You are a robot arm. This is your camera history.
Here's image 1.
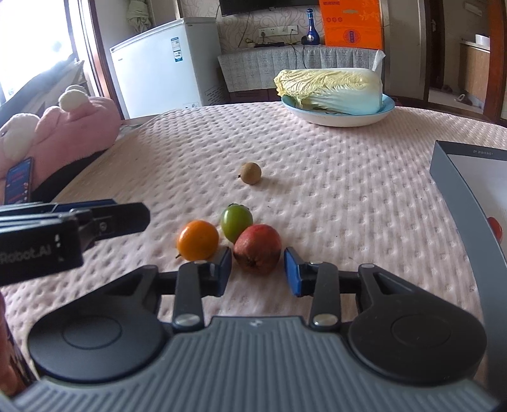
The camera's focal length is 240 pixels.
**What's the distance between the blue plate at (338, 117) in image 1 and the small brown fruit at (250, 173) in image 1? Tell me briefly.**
Roughly 16.6 cm.

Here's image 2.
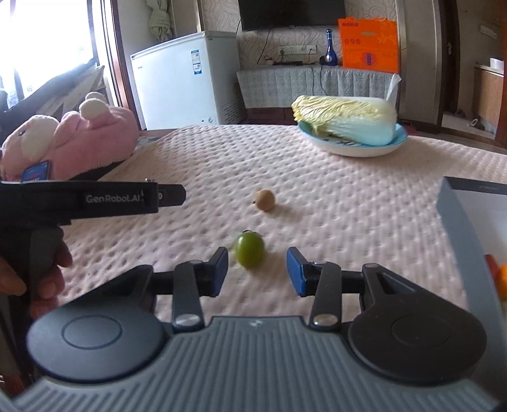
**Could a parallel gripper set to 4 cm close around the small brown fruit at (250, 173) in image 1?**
yes

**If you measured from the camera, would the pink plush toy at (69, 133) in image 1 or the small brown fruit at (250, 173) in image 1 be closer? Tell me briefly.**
The small brown fruit is nearer the lens.

